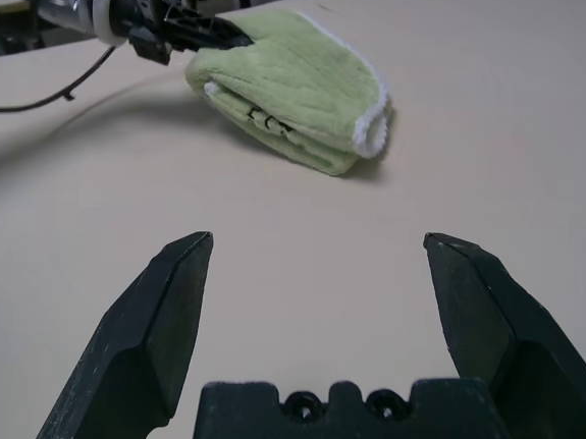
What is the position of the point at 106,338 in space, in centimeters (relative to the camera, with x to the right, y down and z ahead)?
(-3.6, 2.3, 7.6)

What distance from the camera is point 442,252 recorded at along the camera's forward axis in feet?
0.361

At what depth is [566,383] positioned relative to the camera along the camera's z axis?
70 mm

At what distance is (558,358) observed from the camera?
73mm

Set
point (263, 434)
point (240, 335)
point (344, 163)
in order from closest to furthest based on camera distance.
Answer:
1. point (263, 434)
2. point (240, 335)
3. point (344, 163)

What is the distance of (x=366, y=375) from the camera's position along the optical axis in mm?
176

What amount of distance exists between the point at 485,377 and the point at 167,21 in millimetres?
356

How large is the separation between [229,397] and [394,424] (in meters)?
0.025

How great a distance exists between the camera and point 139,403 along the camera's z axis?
8.0 cm

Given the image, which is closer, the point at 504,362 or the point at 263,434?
the point at 263,434

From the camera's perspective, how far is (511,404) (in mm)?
83

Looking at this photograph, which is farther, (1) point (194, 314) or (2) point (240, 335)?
(2) point (240, 335)

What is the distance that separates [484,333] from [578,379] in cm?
1.9

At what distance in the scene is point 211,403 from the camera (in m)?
0.063

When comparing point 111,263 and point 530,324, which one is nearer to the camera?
point 530,324

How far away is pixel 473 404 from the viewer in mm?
62

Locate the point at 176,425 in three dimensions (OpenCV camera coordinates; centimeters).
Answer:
(-4.8, 8.6, 16.5)

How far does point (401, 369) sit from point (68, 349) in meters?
0.158

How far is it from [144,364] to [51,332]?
0.159m

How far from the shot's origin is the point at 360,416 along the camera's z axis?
0.061 meters

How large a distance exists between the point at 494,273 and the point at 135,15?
35.9 cm

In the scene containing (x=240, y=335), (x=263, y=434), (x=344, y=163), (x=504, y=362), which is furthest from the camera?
(x=344, y=163)

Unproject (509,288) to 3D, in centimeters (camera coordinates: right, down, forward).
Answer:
(4.6, 1.5, 8.8)
